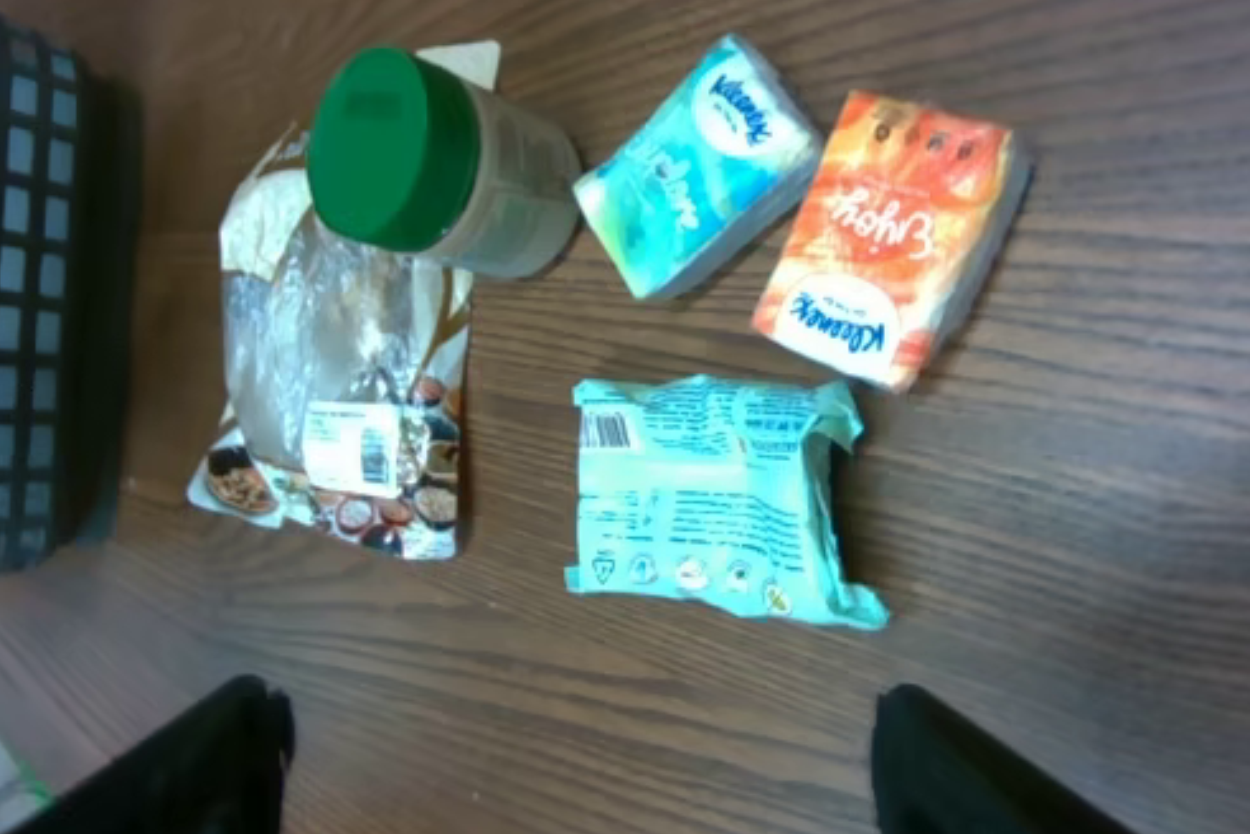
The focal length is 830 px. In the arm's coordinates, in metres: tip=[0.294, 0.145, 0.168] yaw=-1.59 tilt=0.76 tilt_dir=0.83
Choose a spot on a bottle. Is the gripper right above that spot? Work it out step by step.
Bottle: pixel (443, 171)
Going straight down, the gripper lands at: (955, 565)
Error right in the image: about -0.136 m
Error up in the image: about 0.122 m
Image right, in the arm's axes = (cos(yaw), sin(yaw)) = (cos(-1.59), sin(-1.59)) = (-0.019, -1.000)
Image up, in the arm's axes = (-sin(yaw), cos(yaw)) = (1.000, -0.019)
Move = error right * image right + error up * image up = -0.136 * (-0.019, -1.000) + 0.122 * (1.000, -0.019) = (0.125, 0.134) m
New position = tip + move = (0.294, 0.145) + (0.125, 0.134) = (0.419, 0.279) m
Distance to move = sqrt(0.125^2 + 0.134^2) = 0.183 m
Lined up (within 0.02 m)? 0.183 >= 0.02, so no
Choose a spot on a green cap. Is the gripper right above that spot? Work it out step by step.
Green cap: pixel (392, 153)
Going straight down, the gripper lands at: (955, 565)
Error right in the image: about -0.151 m
Error up in the image: about 0.128 m
Image right, in the arm's axes = (cos(yaw), sin(yaw)) = (cos(-1.59), sin(-1.59)) = (-0.019, -1.000)
Image up, in the arm's axes = (-sin(yaw), cos(yaw)) = (1.000, -0.019)
Move = error right * image right + error up * image up = -0.151 * (-0.019, -1.000) + 0.128 * (1.000, -0.019) = (0.131, 0.149) m
New position = tip + move = (0.294, 0.145) + (0.131, 0.149) = (0.425, 0.294) m
Distance to move = sqrt(0.131^2 + 0.149^2) = 0.198 m
Lined up (within 0.02 m)? 0.198 >= 0.02, so no
